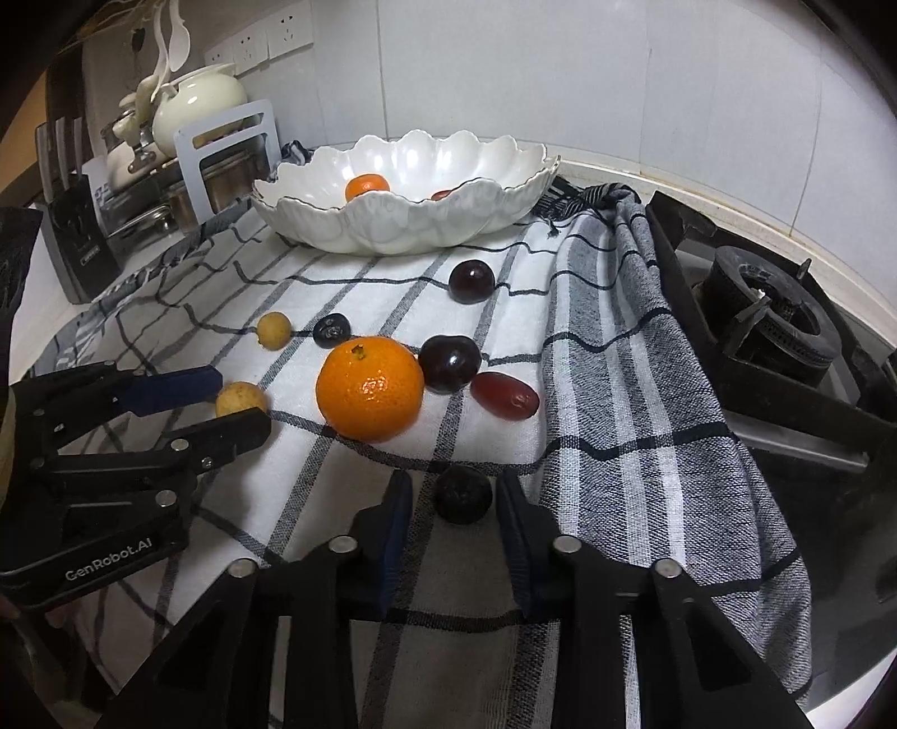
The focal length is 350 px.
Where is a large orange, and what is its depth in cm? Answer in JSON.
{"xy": [369, 391], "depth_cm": 12.8}
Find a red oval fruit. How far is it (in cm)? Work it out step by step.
Location: (509, 398)
Edge pixels: (471, 381), (537, 411)
Size in the image = √((537 − 471)² + (411 − 381)²) = 72 px
Real size ≈ 3.3 cm
Depth = focal length × real size ÷ size in the image = 350 × 3.3 ÷ 72 = 16.0 cm
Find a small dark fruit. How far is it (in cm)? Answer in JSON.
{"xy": [462, 494], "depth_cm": 11.8}
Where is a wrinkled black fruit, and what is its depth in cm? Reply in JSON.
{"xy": [334, 330], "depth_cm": 18.5}
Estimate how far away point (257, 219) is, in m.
0.340
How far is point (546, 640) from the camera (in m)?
0.081
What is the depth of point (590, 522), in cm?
10.8
